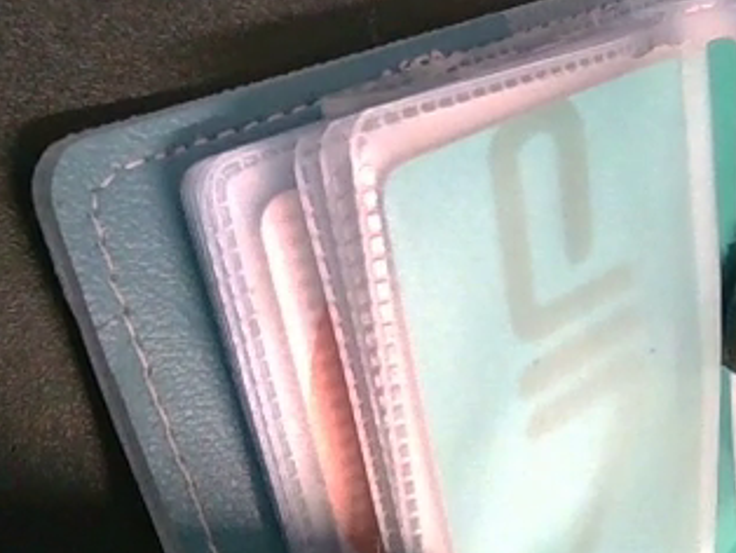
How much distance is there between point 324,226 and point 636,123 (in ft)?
0.14

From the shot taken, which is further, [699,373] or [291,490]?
[699,373]

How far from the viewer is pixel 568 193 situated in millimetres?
99

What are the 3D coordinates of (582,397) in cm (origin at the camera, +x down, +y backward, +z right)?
(1.4, -10.4, 2.4)

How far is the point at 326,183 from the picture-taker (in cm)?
8.2

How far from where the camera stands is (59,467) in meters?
0.08

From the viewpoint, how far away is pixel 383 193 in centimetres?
8.2

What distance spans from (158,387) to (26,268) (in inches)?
0.60

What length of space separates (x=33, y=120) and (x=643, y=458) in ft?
0.26

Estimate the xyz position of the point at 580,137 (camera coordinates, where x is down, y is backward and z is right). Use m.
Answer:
(-0.015, -0.100, 0.023)

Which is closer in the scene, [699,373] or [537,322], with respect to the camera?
[537,322]

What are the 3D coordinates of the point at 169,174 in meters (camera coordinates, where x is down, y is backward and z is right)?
(-0.009, -0.081, -0.017)

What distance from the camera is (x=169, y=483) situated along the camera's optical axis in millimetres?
83

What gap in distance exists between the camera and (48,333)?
3.21 inches

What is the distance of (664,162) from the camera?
0.11 m

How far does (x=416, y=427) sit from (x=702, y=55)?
0.206ft

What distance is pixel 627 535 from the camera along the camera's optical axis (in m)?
0.11

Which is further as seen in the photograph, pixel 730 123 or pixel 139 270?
pixel 730 123

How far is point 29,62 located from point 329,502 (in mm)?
48

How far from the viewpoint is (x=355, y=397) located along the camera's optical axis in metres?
0.09
